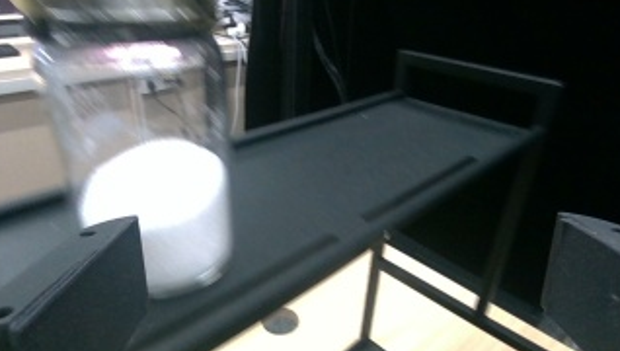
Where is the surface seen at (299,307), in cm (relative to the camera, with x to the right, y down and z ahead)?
(-1.5, 18.3, 57.8)

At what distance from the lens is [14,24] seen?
5.179ft

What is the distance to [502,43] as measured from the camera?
0.939 m

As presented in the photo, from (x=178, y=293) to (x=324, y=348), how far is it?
0.380 meters

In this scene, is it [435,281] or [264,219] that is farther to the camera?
[435,281]

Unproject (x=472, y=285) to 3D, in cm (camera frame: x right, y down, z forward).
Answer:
(25.0, 17.0, 64.2)

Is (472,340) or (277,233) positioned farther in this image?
(472,340)

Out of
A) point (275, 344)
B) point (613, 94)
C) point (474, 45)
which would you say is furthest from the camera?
point (474, 45)

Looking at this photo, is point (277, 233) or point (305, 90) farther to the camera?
point (305, 90)

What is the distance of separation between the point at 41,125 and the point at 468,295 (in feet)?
4.429

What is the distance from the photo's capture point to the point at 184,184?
0.177 m

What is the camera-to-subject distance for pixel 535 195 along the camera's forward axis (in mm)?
916

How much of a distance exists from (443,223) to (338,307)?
1.865 ft

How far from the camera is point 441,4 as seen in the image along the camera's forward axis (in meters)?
1.029

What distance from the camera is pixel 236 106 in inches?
70.46

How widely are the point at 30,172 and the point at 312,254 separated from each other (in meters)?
1.489

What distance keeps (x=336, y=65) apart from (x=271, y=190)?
1.132m

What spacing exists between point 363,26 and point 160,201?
44.64 inches

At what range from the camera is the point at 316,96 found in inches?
56.71

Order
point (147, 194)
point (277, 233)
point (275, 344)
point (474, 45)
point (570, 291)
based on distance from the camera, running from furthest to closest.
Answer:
1. point (474, 45)
2. point (275, 344)
3. point (277, 233)
4. point (147, 194)
5. point (570, 291)

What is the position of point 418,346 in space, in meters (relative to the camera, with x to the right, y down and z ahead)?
(0.134, 0.212, 0.515)

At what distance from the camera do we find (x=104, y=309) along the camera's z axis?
0.074 metres

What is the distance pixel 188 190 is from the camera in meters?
0.178
